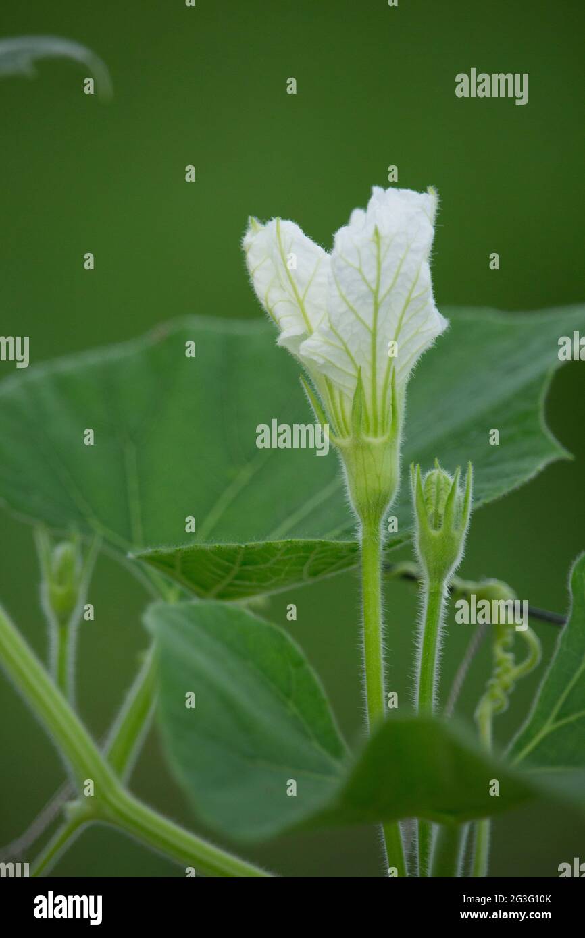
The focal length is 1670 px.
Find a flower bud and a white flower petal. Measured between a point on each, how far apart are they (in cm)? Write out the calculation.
Flower bud: pixel (440, 519), depth ≈ 43.2 cm
White flower petal: pixel (378, 298), depth ≈ 42.9 cm
Difference in the image plane ≈ 5.9 cm
Depth difference = 43.2 - 42.9 = 0.3 cm
Distance = sqrt(difference in the image plane^2 + depth difference^2) = sqrt(5.9^2 + 0.3^2) = 5.9 cm
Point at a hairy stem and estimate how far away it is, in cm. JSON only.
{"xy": [375, 664], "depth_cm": 42.4}
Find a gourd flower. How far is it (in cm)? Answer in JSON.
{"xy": [356, 324], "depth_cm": 43.3}
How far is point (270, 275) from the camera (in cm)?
44.6
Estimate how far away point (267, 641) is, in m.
0.429
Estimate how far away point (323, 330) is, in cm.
43.4
